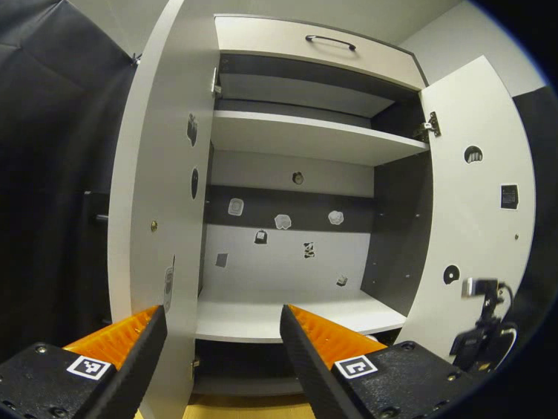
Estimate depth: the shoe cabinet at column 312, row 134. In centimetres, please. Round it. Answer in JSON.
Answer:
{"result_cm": 47}
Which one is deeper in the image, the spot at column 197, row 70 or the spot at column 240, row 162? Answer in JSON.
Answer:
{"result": "spot at column 240, row 162"}
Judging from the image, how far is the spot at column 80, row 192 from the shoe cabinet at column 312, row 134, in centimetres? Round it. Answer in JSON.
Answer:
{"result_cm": 70}
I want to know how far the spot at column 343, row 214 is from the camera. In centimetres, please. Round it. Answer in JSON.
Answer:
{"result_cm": 69}
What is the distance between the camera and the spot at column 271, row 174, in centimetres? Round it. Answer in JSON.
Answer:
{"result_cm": 66}
